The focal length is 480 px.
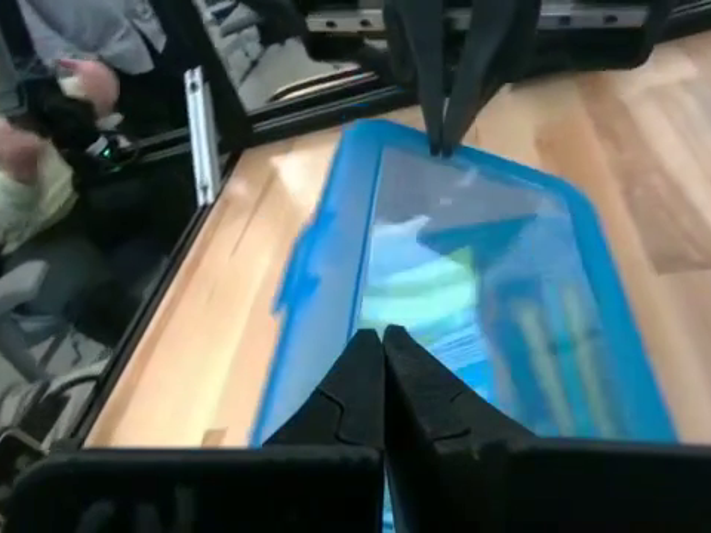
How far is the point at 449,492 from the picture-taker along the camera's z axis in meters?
0.057

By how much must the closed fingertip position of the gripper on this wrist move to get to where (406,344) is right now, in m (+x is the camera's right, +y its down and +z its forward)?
(0.006, -0.004, -0.015)

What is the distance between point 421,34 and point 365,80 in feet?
1.190

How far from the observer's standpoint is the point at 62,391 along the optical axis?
0.327 metres

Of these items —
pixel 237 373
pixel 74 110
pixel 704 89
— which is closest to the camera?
pixel 237 373

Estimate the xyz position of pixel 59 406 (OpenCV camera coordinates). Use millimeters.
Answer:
(-209, 99, 322)

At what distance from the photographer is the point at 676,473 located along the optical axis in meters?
0.035

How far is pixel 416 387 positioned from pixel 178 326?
0.348 meters

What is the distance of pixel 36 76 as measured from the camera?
59.8 cm

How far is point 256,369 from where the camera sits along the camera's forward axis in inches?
12.70

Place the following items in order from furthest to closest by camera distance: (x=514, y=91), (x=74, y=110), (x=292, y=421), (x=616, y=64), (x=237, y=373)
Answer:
(x=74, y=110)
(x=514, y=91)
(x=237, y=373)
(x=616, y=64)
(x=292, y=421)

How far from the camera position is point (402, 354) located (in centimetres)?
8.9

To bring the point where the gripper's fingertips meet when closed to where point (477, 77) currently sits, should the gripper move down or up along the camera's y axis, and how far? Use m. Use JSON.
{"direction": "up", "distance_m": 0.113}

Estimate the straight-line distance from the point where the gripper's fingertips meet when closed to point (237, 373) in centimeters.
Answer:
23.8

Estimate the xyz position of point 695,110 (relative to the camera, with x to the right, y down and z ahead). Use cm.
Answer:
(27.0, -12.4, 39.4)

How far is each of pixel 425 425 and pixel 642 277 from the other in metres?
0.273

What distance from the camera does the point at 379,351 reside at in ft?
0.299

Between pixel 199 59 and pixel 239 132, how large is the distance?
0.320ft

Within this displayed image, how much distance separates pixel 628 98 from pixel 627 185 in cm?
13.4

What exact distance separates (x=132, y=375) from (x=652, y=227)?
379 mm

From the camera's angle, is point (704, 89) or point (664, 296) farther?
point (704, 89)

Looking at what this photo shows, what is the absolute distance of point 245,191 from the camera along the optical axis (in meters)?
0.533

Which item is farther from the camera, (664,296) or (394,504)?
(664,296)

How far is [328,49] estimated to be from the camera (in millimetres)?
296

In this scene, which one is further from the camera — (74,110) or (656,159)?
(74,110)

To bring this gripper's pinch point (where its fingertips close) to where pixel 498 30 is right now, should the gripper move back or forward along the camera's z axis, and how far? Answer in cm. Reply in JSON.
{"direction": "forward", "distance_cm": 12.8}

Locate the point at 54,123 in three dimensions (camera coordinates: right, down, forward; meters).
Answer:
(-0.413, -0.196, 0.627)
